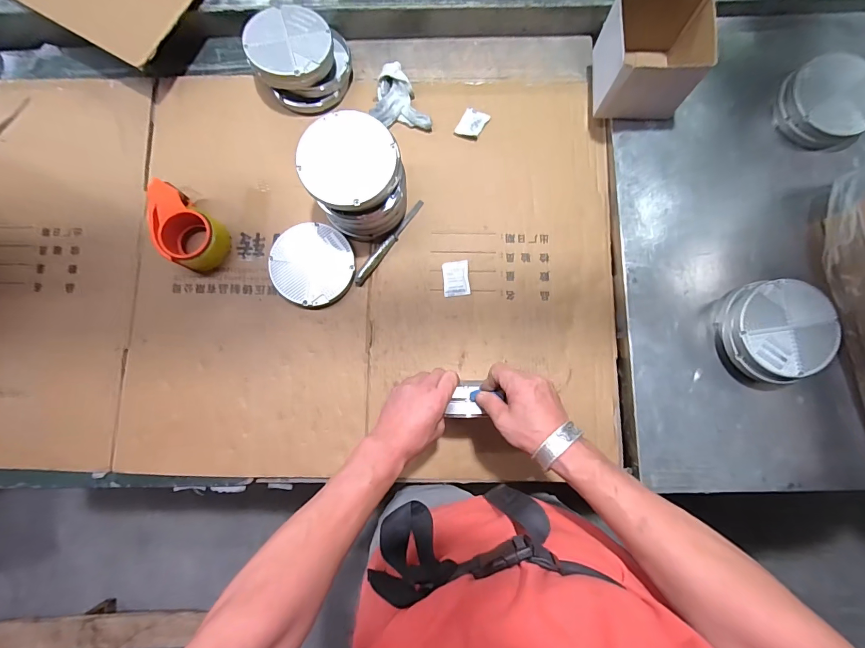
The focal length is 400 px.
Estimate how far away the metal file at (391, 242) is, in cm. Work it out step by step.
Edges: (422, 200), (355, 284)
True size ≈ 18.3 cm
Size in pixels = √((422 - 355)² + (284 - 200)²) = 107 px
Distance from the camera = focal length · true size / size in pixels = 400 · 18.3 / 107 = 68.4 cm
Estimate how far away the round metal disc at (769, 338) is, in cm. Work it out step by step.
Edges: (714, 332), (841, 332)
True size ≈ 19.4 cm
Size in pixels = 841 - 714 = 127 px
Distance from the camera = focal length · true size / size in pixels = 400 · 19.4 / 127 = 61.1 cm
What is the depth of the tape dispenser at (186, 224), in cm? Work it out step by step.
Edges: (146, 187), (229, 253)
True size ≈ 17.4 cm
Size in pixels = √((229 - 146)² + (253 - 187)²) = 106 px
Distance from the camera = focal length · true size / size in pixels = 400 · 17.4 / 106 = 65.7 cm
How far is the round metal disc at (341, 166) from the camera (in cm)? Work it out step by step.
Edges: (295, 160), (400, 160)
True size ≈ 14.9 cm
Size in pixels = 400 - 295 = 105 px
Distance from the camera = focal length · true size / size in pixels = 400 · 14.9 / 105 = 56.8 cm
